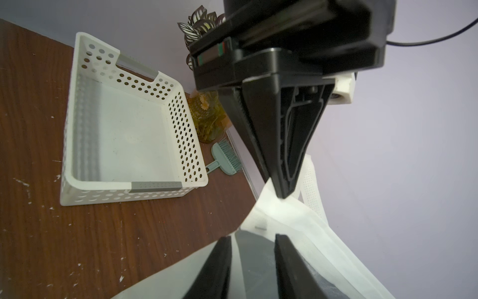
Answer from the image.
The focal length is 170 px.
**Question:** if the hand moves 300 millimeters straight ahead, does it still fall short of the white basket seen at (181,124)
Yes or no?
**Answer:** Yes.

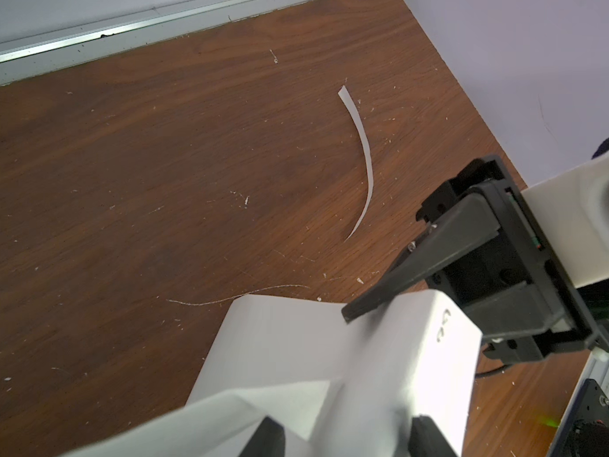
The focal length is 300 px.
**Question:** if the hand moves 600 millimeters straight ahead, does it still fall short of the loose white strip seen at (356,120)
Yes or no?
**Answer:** No.

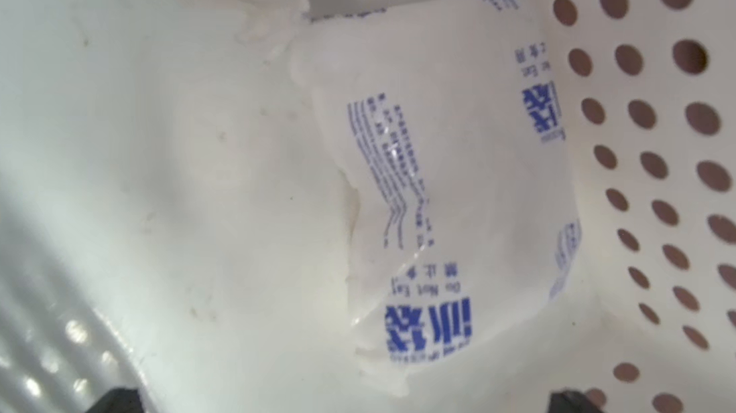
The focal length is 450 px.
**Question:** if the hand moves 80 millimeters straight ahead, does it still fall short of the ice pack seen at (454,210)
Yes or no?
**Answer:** No.

